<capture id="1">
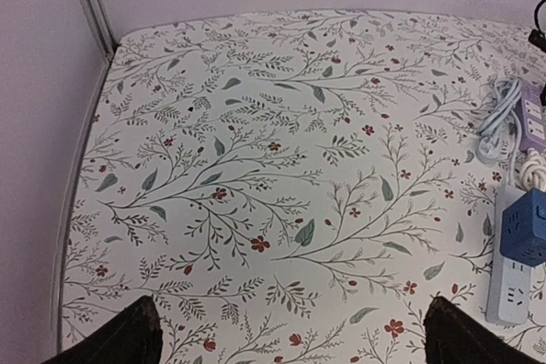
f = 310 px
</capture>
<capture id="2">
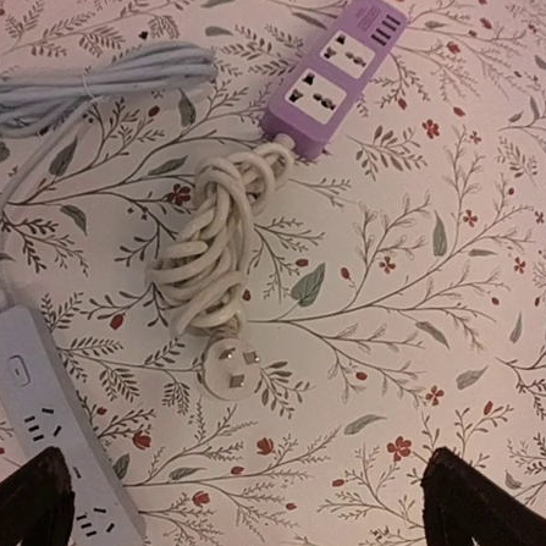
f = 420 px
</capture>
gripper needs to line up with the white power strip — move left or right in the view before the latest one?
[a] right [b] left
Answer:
a
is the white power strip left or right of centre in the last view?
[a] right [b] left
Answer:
b
